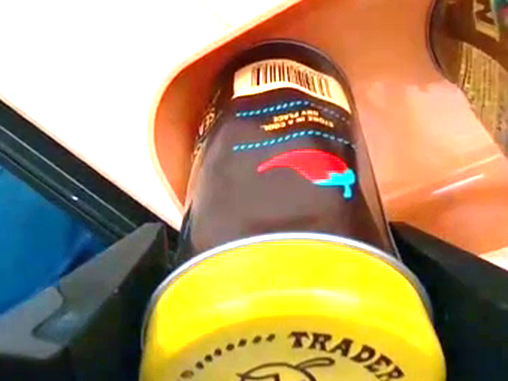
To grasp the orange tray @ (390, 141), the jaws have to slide right.
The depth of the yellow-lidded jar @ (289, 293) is 6.8 centimeters.
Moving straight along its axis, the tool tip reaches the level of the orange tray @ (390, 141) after 8.3 centimeters.
